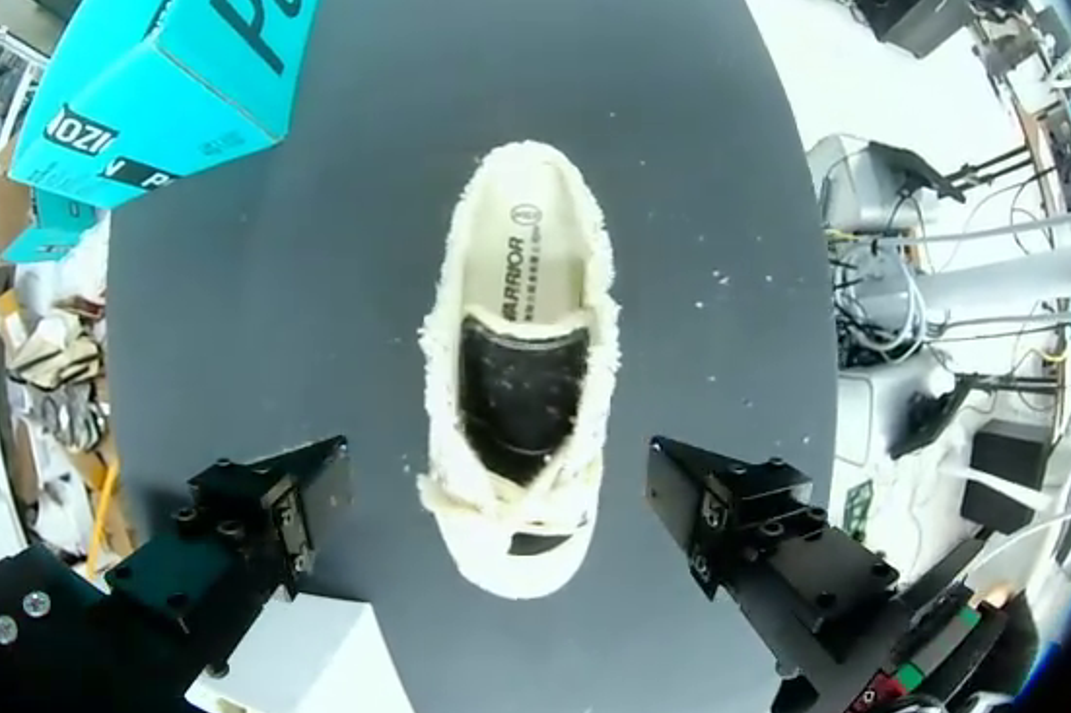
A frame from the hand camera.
In this picture, how far from the camera is the shoe at pixel (518, 331)? Tell me briefly. Roughly 170 mm from the viewpoint.
What depth would a depth sensor at the camera report for the shoebox at pixel (185, 105)? Answer in a sentence. It's roughly 190 mm from the lens.
Find the real distance, not the image one, between the shoe at pixel (518, 331) and the insole at pixel (527, 251). Tell me briefly. Best guess: 65 mm.
gripper aperture needed for the shoe at pixel (518, 331)? Tell me briefly. The shoe at pixel (518, 331): about 72 mm.
